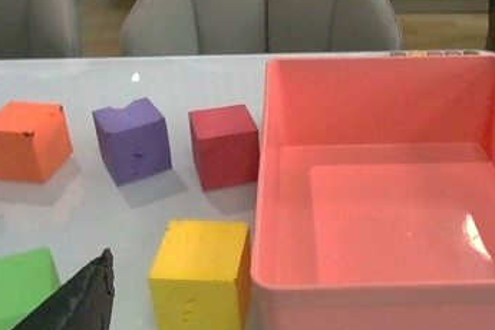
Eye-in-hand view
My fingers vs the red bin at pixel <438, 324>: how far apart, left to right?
84 mm to the right.
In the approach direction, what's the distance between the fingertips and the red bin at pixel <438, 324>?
Around 157 mm.
